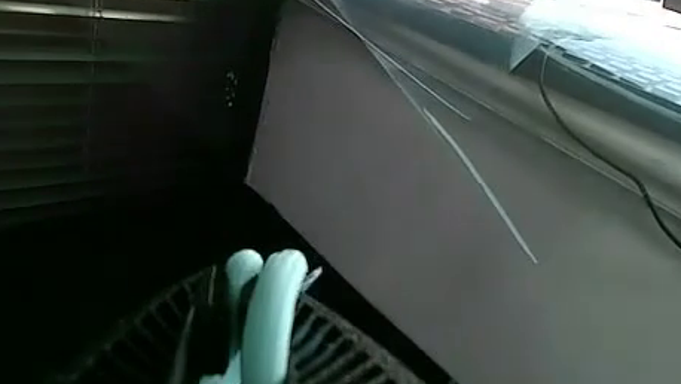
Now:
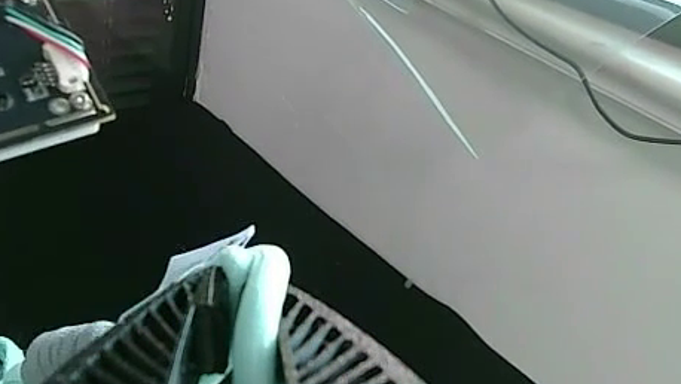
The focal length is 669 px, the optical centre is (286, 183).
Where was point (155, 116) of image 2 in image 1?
[206, 196]
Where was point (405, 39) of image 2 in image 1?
[461, 140]
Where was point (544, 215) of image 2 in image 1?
[599, 325]
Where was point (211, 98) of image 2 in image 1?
[261, 182]
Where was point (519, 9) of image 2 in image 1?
[580, 122]
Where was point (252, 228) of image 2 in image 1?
hidden
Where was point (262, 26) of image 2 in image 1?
[318, 117]
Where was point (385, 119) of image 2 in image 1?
[437, 216]
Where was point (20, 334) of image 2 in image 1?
out of view
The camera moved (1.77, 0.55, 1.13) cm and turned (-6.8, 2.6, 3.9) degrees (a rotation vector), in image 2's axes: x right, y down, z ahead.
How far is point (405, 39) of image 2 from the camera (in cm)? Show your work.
In image 1: (461, 140)
Lens distortion: small
Corrected for the turn = (461, 140) rotated by (6.8, -2.6, -3.9) degrees = (425, 49)
Parallax in x = 425 - 405 = 20 px
Pixels from centre = 425 - 286 = 139 px
Depth = (focal length × move right - pixels from centre × move ahead) / parallax = (669 × 1.77 - 139 × 1.13) / 20 = (1184.13 - 157.07) / 20 = 1027.06 / 20 = 51.4 cm
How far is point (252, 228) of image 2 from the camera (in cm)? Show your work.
In image 1: hidden, so can't triangulate
Estimated depth ≈ 62.3 cm
